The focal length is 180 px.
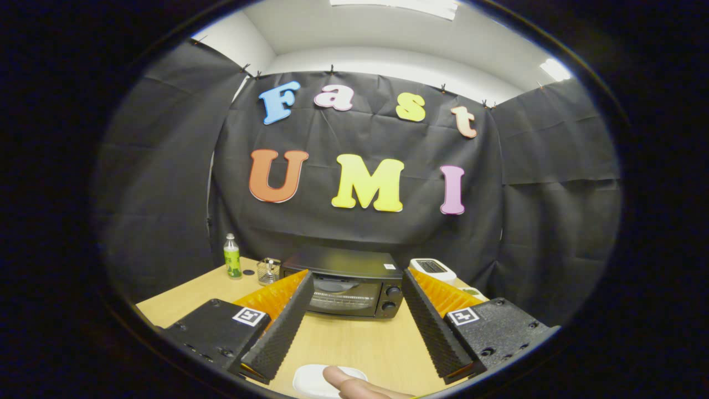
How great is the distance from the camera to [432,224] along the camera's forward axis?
0.804m

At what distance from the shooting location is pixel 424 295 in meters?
0.094

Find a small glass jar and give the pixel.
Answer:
(268,271)

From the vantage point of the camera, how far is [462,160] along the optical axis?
32.97 inches

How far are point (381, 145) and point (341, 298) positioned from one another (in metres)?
0.772

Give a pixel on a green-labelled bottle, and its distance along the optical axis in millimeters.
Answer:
(232, 256), 469 millimeters

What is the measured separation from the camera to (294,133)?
2.622 ft

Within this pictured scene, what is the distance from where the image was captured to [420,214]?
80.4cm

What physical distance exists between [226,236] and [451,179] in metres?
1.205

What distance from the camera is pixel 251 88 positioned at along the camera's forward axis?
0.733 m

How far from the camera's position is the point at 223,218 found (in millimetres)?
707

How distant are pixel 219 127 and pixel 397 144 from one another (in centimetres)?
100.6

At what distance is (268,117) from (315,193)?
57.7 cm

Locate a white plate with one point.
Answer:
[310,381]

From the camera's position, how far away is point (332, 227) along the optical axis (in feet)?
2.514

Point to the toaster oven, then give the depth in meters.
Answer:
[346,289], 0.353 meters

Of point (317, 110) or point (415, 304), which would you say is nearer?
point (415, 304)

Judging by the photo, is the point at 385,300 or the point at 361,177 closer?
the point at 385,300

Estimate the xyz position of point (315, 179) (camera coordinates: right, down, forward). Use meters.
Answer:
(-0.199, -0.121, 0.785)

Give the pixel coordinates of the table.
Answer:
(360, 343)

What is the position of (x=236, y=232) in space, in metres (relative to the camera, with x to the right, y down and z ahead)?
(-0.603, 0.168, 0.712)
